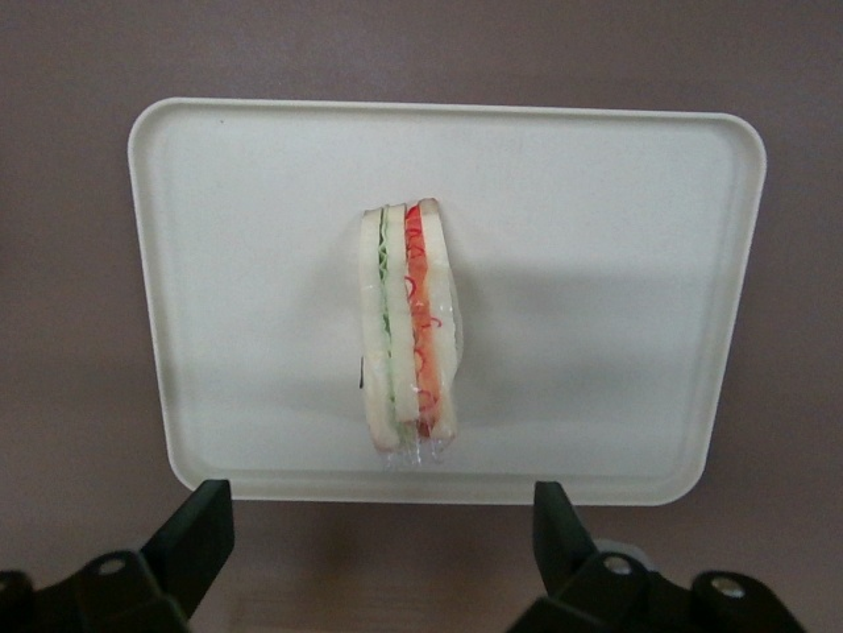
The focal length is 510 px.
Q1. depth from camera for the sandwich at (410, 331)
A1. 10.4 inches

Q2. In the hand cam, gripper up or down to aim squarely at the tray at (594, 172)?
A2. up

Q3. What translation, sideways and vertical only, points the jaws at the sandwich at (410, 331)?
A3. right 0.2 inches, up 1.2 inches

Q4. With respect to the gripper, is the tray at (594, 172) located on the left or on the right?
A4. right

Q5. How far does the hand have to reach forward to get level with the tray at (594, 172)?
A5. 6.6 inches

